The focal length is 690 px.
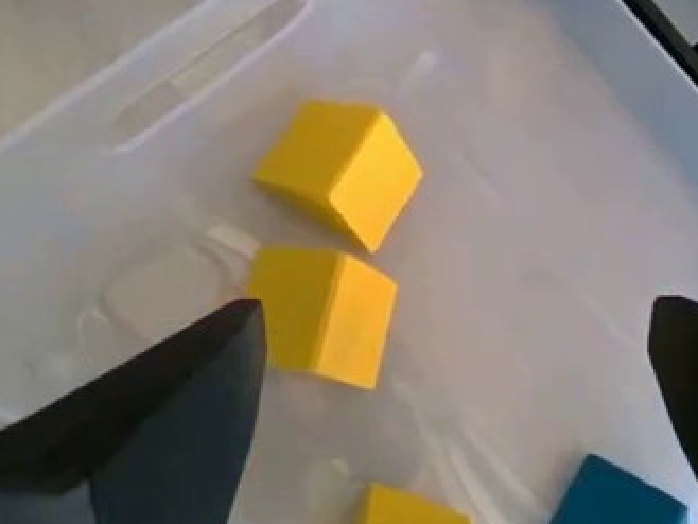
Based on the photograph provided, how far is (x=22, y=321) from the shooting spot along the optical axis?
0.185 metres

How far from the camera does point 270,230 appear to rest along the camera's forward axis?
203mm

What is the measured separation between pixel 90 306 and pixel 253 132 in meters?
0.067

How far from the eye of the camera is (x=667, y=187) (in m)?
0.236

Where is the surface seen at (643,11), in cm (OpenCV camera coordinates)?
(10.4, -8.8, 23.1)

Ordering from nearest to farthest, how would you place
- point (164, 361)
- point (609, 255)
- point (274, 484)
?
point (164, 361) → point (274, 484) → point (609, 255)

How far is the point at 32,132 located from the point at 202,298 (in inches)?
2.57

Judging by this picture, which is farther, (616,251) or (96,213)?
(616,251)

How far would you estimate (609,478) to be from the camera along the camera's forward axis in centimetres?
20.1

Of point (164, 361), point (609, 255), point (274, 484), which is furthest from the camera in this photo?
point (609, 255)

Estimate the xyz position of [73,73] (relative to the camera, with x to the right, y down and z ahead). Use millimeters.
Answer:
(-79, -54, 199)

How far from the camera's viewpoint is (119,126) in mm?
199

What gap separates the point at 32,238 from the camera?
189mm

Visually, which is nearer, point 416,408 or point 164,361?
point 164,361

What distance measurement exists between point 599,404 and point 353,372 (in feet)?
0.275

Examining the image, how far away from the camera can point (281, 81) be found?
212 mm

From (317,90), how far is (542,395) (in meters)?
0.118

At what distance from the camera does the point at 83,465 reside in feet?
0.203

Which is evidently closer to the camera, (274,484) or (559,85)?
(274,484)

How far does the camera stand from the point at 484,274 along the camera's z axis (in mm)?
214

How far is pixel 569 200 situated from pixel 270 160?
0.100m

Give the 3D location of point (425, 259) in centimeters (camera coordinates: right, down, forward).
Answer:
(2.4, -0.1, 21.1)

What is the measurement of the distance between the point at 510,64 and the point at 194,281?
12.8 centimetres
